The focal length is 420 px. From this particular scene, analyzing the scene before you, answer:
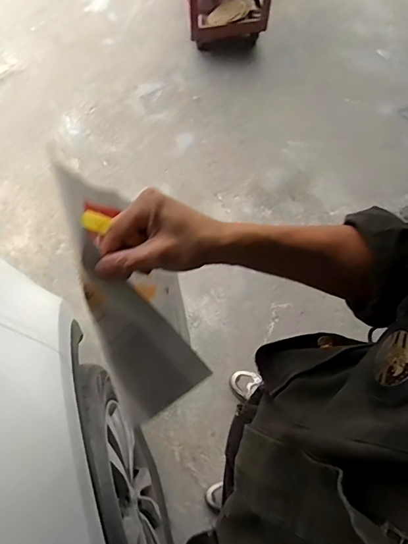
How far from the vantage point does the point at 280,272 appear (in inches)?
17.12

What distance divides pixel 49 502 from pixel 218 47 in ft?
5.822

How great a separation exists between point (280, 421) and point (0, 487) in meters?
0.378

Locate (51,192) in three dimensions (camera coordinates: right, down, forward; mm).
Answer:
(-608, -316, 1680)

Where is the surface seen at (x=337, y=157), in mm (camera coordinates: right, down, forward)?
(549, -468, 1727)

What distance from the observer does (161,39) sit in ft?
5.791

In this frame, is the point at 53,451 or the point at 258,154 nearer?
the point at 53,451

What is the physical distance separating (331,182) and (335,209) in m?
0.116

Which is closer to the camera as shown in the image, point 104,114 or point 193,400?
point 193,400

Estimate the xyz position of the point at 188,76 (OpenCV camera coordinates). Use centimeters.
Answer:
(-6.4, -80.7, 173.6)

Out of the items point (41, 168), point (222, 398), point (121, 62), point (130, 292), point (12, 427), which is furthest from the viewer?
point (121, 62)

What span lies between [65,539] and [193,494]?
2.967ft

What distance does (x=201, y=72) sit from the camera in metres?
1.749

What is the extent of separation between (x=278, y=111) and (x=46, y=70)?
3.205 ft

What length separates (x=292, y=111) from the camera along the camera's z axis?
1707 millimetres

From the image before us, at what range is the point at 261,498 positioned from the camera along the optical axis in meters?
0.323

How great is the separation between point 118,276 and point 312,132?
1555 millimetres

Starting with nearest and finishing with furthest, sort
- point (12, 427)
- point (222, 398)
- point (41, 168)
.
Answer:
point (12, 427)
point (222, 398)
point (41, 168)

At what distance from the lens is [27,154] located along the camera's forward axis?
164.4 centimetres

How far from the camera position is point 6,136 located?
5.648 ft

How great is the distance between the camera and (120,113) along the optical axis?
173.2 centimetres

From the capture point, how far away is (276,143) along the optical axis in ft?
5.665

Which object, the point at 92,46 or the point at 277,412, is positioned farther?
the point at 92,46
